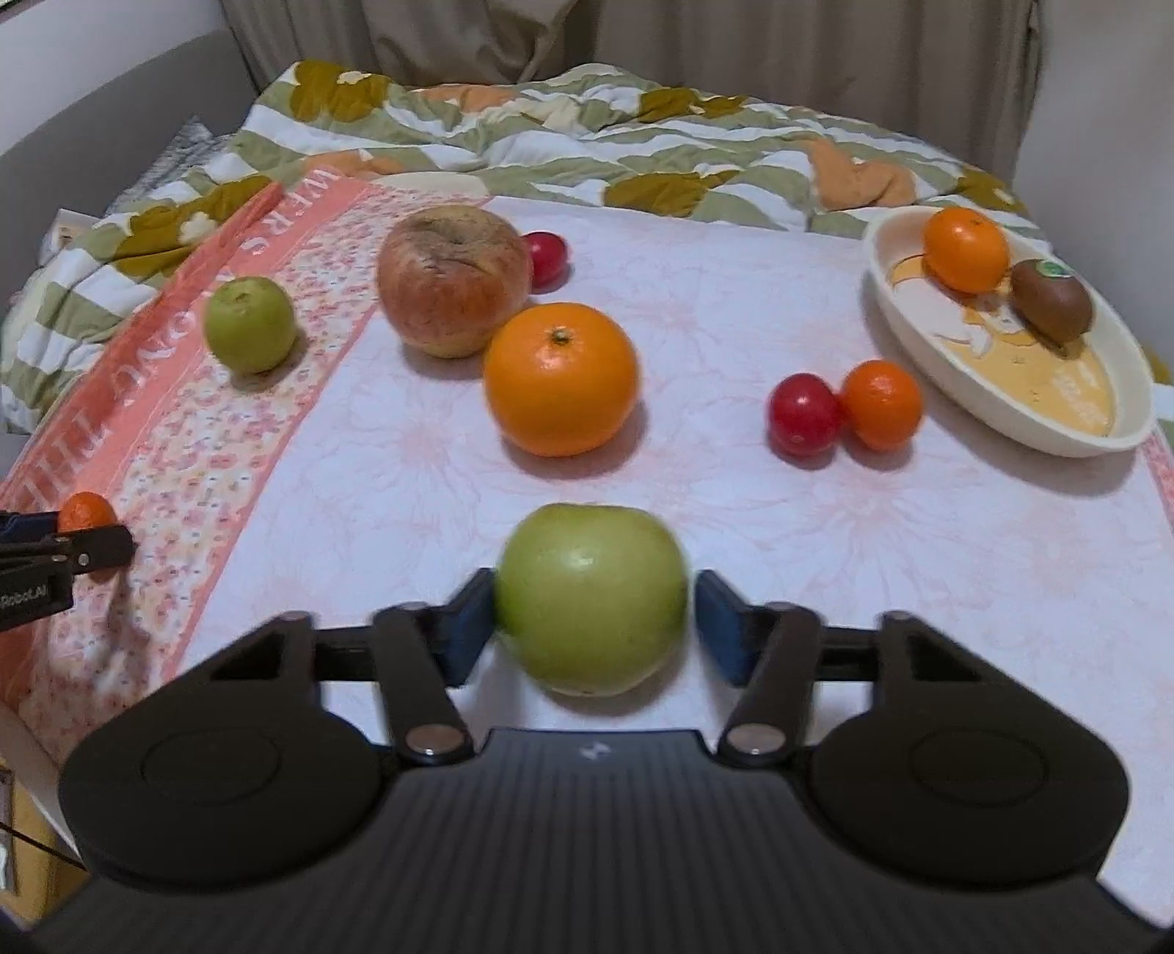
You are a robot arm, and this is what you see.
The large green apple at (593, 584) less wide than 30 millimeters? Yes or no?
No
